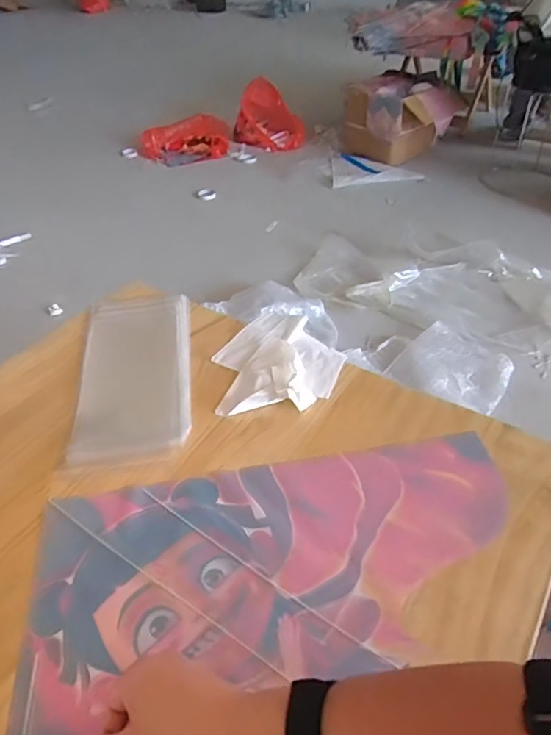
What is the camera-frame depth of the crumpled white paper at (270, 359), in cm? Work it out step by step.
Edge pixels: (211, 361), (344, 361)
Physical size across the view ≈ 19.9 cm
Size in pixels = 344 − 211 = 133 px
Focal length ≈ 530 px
Depth = focal length × physical size ÷ size in pixels = 530 × 19.9 ÷ 133 = 79.3 cm
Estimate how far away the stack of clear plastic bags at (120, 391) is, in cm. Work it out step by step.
Edge pixels: (127, 300), (127, 461)
Physical size across the view ≈ 23.6 cm
Size in pixels = 461 − 300 = 161 px
Depth = focal length × physical size ÷ size in pixels = 530 × 23.6 ÷ 161 = 77.7 cm
